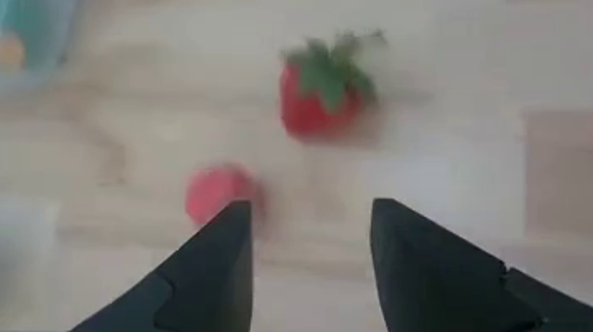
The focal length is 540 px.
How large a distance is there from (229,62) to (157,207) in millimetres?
76

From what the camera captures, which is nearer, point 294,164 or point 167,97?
point 294,164

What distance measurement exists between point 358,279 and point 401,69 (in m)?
0.09

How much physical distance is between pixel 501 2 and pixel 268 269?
13.9 cm

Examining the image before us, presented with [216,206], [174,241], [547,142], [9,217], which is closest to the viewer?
[547,142]

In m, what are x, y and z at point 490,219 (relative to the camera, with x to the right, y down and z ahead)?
(0.067, 0.018, 0.194)

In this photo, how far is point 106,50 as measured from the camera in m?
0.29

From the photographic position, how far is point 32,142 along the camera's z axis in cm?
29.7

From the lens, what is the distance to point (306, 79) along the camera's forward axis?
7.96 inches

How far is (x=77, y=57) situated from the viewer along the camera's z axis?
301mm

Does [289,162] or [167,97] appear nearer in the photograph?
[289,162]

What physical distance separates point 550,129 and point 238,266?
0.495 ft

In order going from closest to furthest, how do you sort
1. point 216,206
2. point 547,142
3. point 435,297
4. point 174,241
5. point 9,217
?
point 435,297 < point 547,142 < point 216,206 < point 174,241 < point 9,217

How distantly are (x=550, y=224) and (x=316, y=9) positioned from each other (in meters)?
0.13

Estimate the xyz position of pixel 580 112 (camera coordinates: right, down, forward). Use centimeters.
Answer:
(9.7, -1.9, 19.1)

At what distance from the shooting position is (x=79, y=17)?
30.8cm

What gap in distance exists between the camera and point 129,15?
29.2cm

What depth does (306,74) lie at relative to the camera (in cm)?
20.3

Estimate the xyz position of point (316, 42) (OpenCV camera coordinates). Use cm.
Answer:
(0.9, -5.5, 23.9)

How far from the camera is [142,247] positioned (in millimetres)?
249

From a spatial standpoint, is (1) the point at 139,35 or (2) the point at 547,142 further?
(1) the point at 139,35

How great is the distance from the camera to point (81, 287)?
0.843ft

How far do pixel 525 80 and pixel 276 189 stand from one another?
104 millimetres
